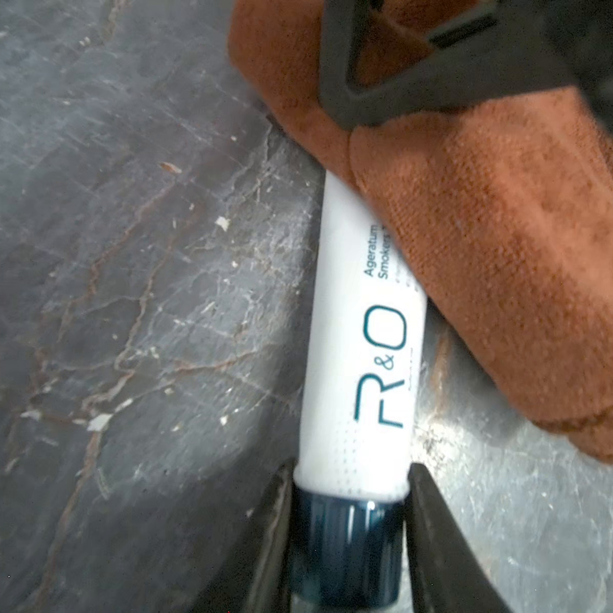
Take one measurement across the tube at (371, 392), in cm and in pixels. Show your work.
Physical size ≈ 3.1 cm
Endpoints: (304, 386), (416, 397)
Apparent size = √((416 - 304)² + (397 - 386)²) = 113 px
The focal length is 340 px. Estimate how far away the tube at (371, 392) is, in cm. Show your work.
Distance from the camera = focal length · physical size / apparent size = 340 · 3.1 / 113 = 9.3 cm
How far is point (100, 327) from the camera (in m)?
0.098
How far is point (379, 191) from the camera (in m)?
0.103
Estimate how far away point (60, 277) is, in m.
0.099
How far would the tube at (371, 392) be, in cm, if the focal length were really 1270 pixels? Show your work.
Distance from the camera = focal length · physical size / apparent size = 1270 · 3.1 / 113 = 34.8 cm
